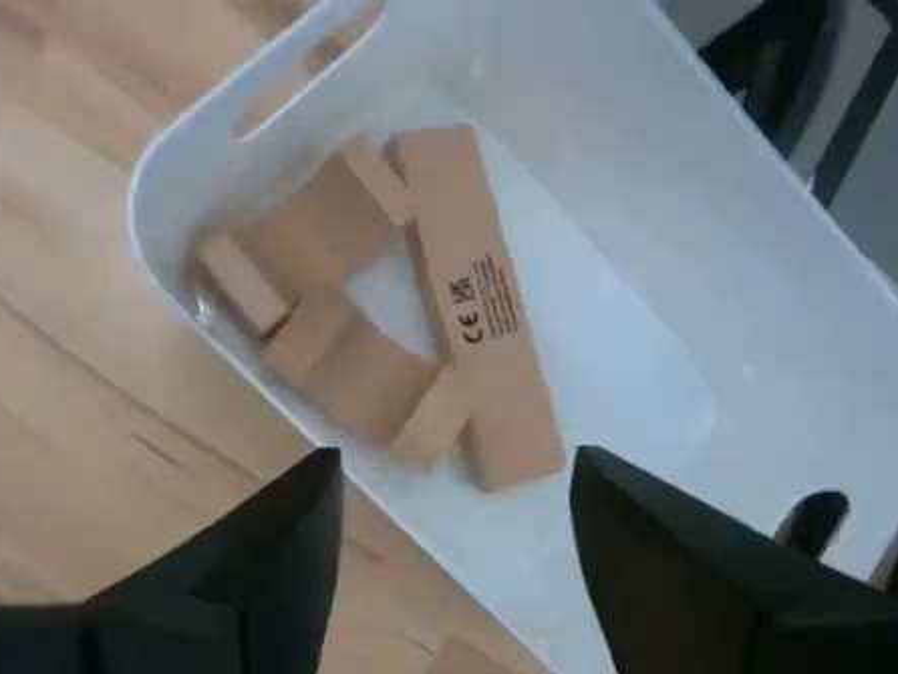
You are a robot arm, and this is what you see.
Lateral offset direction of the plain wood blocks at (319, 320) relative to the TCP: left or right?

left

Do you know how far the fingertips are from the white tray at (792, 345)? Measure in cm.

15.3 cm

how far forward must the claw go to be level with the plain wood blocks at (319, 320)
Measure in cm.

9.9 cm

